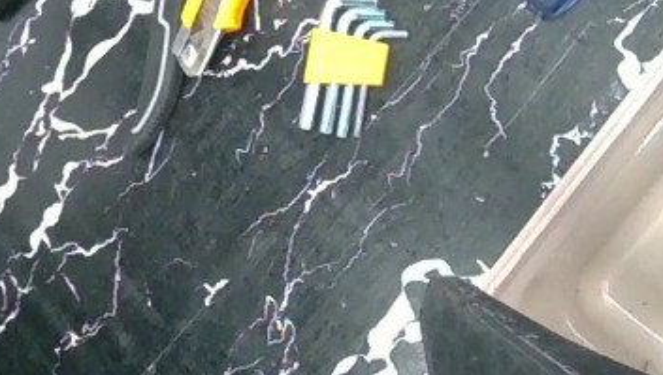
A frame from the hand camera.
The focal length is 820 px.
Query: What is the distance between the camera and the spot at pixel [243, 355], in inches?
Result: 14.4 inches
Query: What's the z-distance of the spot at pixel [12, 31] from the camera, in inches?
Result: 16.4 inches
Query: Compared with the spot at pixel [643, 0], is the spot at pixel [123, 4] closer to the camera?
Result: no
